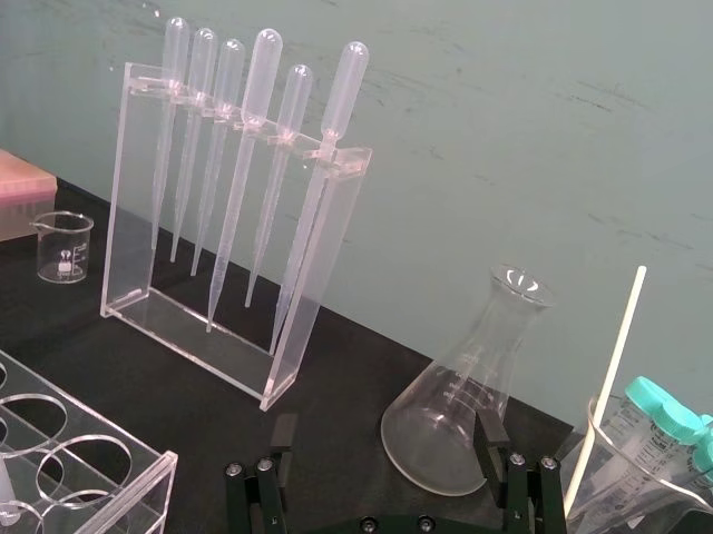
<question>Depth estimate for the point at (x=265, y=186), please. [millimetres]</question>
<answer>741</answer>
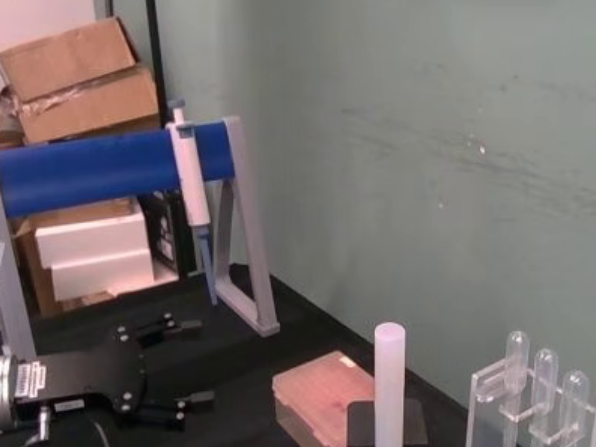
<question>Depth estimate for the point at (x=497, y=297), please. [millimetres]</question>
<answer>915</answer>
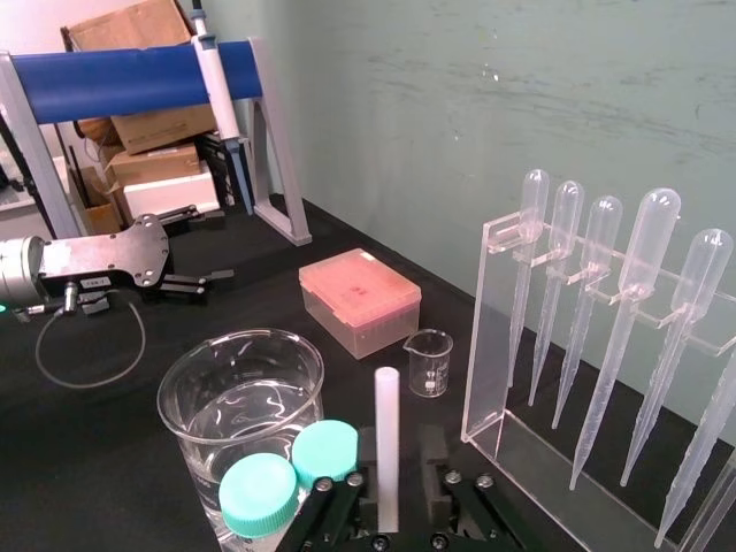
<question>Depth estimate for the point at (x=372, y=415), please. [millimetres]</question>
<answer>393</answer>
